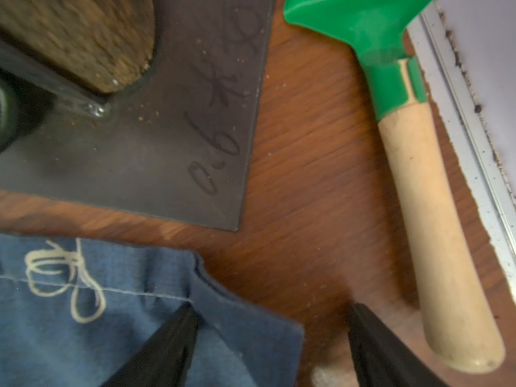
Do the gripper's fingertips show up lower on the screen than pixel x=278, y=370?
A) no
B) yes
A)
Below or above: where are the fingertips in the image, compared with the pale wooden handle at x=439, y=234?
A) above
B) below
B)
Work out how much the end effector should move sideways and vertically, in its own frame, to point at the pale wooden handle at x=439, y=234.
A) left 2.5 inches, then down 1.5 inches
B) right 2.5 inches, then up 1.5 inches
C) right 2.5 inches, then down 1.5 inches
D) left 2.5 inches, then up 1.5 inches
B)
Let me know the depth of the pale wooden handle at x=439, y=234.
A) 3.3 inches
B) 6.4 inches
A)
